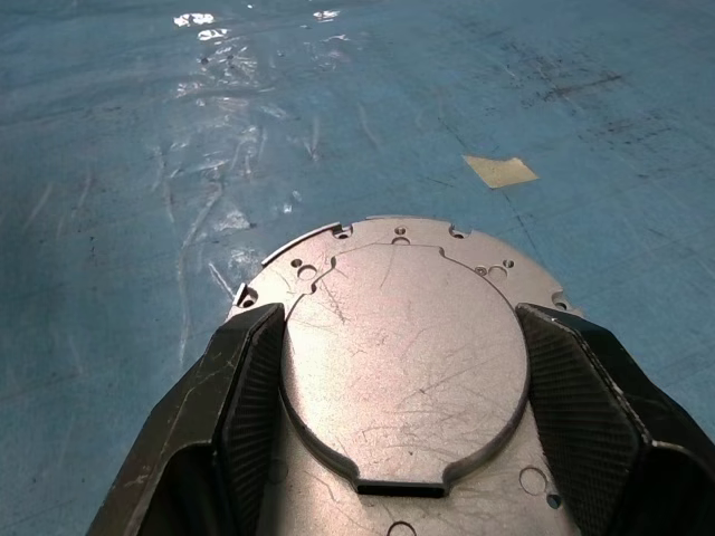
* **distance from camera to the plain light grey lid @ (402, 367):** 0.092 m.
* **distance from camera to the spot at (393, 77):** 0.276 m.
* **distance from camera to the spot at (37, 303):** 0.166 m.
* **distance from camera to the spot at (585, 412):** 0.074 m.
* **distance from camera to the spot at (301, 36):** 0.324 m.
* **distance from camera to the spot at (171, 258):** 0.179 m.
